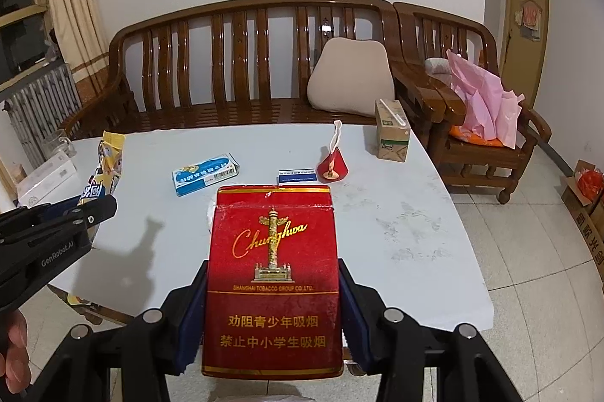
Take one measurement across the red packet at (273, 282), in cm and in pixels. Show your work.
Actual size ≈ 5.2 cm
Opposite edges: (207, 283), (338, 282)
Size in pixels = √((338 − 207)² + (283 − 282)²) = 131 px
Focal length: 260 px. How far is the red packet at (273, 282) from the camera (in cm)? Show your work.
Depth = focal length × actual size / size in pixels = 260 × 5.2 / 131 = 10.3 cm
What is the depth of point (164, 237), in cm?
36.6
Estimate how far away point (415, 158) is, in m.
0.47
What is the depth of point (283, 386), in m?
0.61
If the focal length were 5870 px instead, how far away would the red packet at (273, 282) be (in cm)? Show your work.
Depth = focal length × actual size / size in pixels = 5870 × 5.2 / 131 = 233.0 cm
